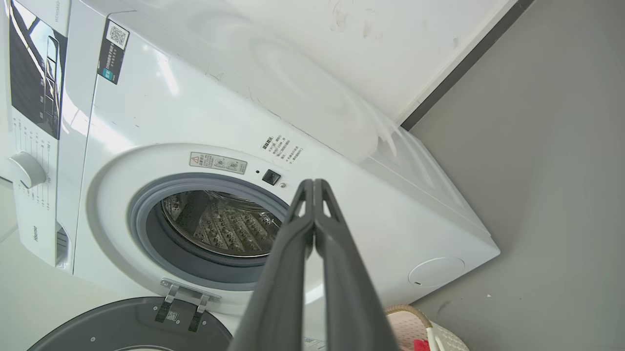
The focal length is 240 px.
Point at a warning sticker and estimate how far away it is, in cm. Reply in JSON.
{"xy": [200, 160], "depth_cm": 35.8}
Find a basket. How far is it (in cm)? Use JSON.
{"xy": [415, 330], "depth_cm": 49.0}
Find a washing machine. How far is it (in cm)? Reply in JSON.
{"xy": [178, 118], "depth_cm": 30.0}
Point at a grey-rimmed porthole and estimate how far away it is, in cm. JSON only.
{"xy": [207, 218], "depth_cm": 79.7}
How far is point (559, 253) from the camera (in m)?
0.40
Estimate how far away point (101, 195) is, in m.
0.40
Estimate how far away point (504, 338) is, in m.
0.41
